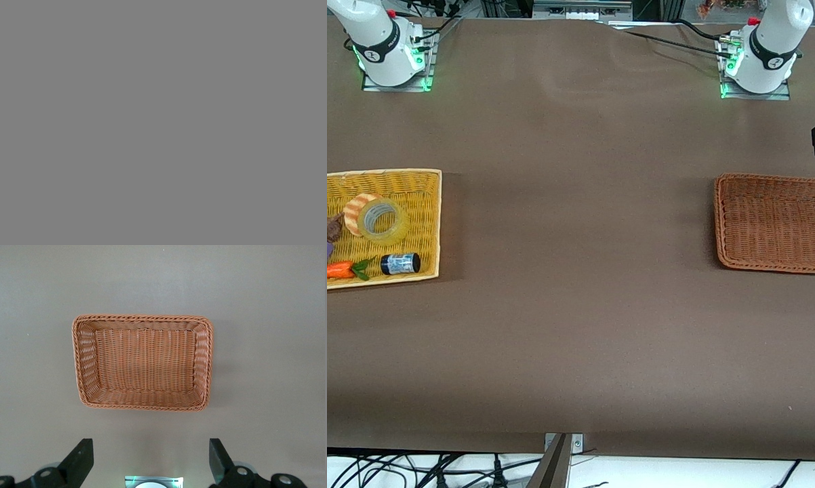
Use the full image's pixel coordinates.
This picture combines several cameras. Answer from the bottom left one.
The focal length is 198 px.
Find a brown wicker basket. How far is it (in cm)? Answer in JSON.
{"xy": [143, 317], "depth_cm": 47.0}
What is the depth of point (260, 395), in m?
0.565
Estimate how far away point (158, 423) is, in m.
0.603
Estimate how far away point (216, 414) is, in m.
0.586
